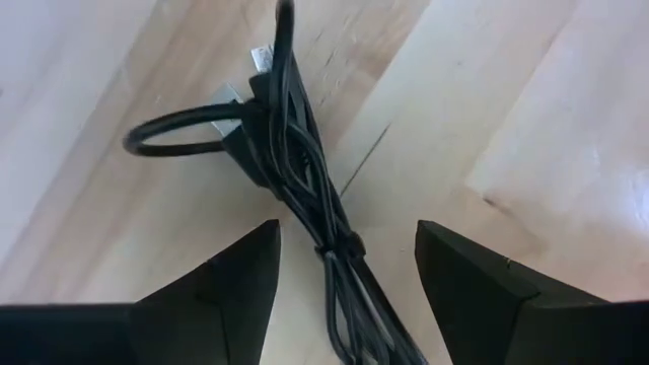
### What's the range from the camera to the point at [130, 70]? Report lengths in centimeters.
Approximately 10.3 centimeters.

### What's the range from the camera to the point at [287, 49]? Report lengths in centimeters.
Approximately 8.7 centimeters.

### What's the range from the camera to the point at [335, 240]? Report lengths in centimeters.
Approximately 9.7 centimeters.

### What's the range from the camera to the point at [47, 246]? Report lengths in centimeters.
Approximately 10.4 centimeters.

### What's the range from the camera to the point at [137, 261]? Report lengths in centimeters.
Approximately 10.7 centimeters.

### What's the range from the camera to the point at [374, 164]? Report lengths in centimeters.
Approximately 11.3 centimeters.

